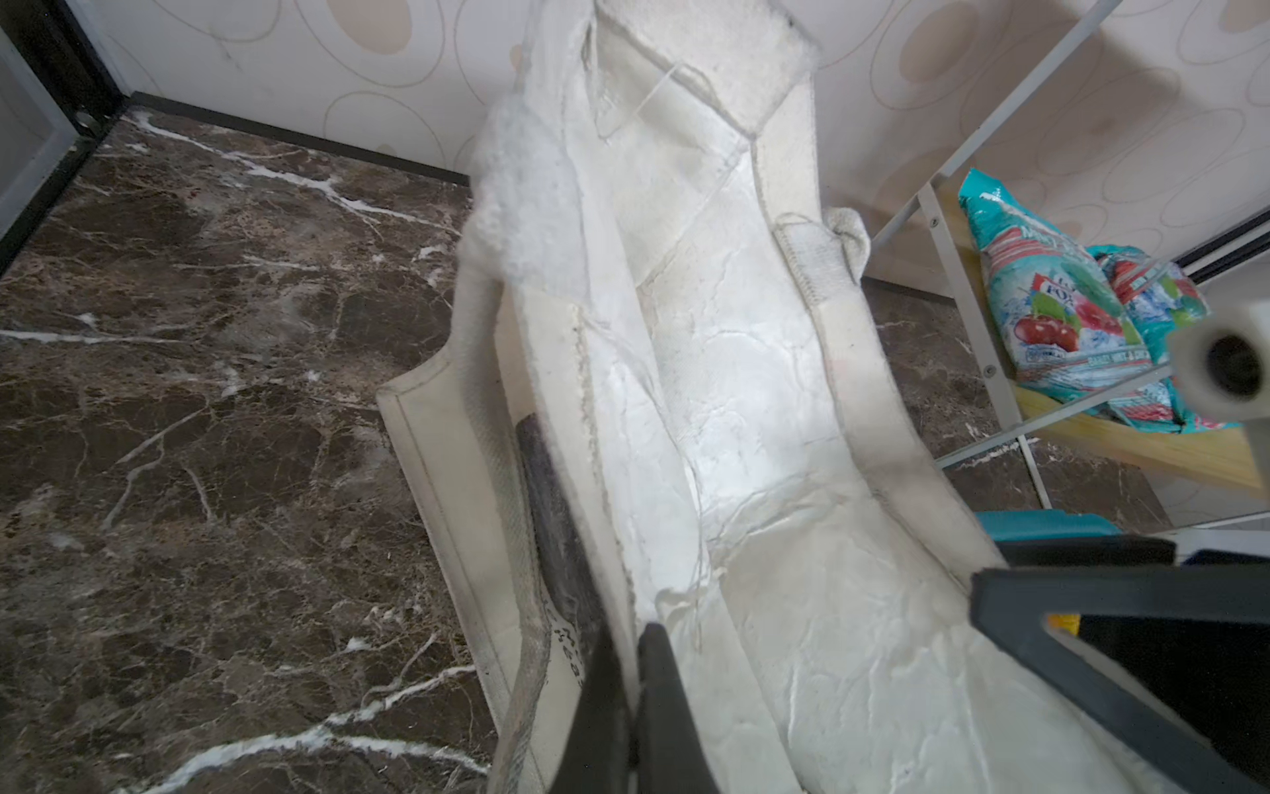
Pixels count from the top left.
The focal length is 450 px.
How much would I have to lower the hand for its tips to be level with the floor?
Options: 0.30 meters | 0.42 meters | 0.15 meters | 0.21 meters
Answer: 0.21 meters
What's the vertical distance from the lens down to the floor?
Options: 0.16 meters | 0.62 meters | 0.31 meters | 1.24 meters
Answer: 0.31 meters
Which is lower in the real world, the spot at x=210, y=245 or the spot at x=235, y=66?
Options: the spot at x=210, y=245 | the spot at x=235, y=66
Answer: the spot at x=210, y=245
